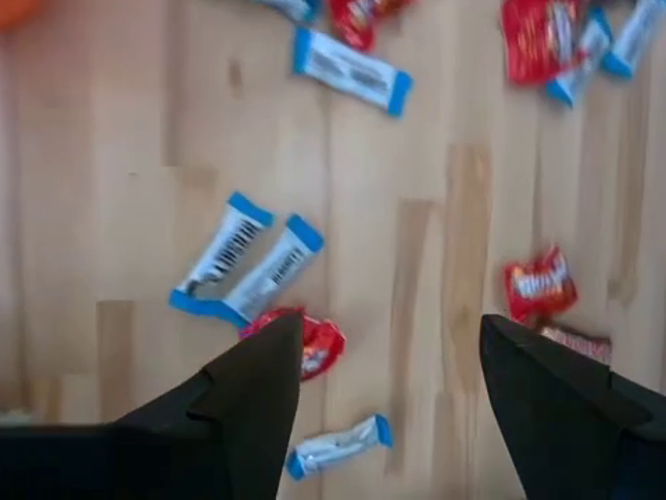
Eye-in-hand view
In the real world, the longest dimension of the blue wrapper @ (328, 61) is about 9.3 centimetres.
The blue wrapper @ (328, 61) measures 3.0 centimetres across.
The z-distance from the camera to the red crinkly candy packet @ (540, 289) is 38.3 centimetres.
